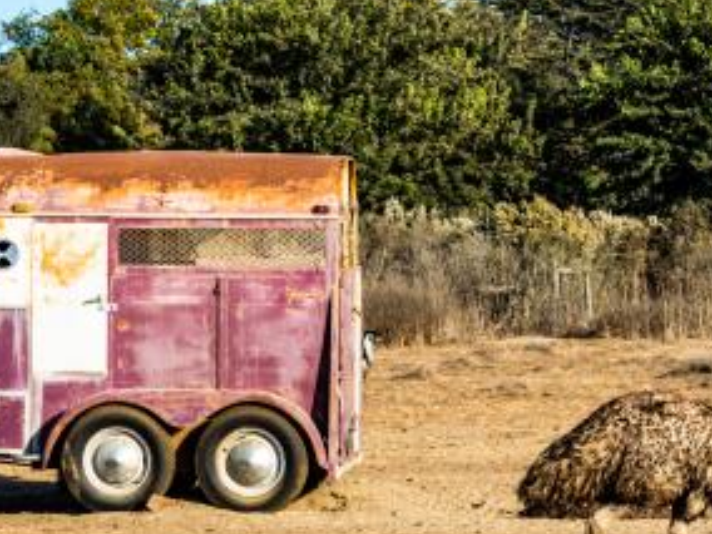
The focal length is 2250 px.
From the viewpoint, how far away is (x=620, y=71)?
43.2 m

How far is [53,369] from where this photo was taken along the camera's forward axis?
16.3 metres

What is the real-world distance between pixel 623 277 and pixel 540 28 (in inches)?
1725

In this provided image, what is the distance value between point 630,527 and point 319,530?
215 centimetres

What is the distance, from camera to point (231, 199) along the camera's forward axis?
1618 centimetres

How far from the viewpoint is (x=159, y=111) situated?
45393 millimetres

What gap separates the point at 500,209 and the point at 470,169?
8796 mm

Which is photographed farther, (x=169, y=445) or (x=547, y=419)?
(x=547, y=419)

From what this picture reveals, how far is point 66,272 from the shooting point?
641 inches

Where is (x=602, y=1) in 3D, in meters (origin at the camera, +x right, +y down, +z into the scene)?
(8.16, -8.77, 74.55)

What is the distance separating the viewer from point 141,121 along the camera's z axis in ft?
165

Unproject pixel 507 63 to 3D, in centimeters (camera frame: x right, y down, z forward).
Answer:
(362, -484, 5374)

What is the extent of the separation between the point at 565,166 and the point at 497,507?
31609 mm

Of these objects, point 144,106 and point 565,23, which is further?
point 565,23

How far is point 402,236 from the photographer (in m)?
33.6

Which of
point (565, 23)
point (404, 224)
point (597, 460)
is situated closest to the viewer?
point (597, 460)

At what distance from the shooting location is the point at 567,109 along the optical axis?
160 feet

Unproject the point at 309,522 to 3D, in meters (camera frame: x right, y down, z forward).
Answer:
(-0.33, 1.82, 15.94)

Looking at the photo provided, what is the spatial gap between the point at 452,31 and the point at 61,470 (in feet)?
115

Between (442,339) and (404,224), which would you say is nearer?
(442,339)

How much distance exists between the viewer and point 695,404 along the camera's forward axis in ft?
36.2

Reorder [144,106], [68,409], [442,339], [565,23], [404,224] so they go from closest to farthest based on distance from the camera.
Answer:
[68,409]
[442,339]
[404,224]
[144,106]
[565,23]

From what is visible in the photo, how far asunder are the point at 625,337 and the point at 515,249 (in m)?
4.23
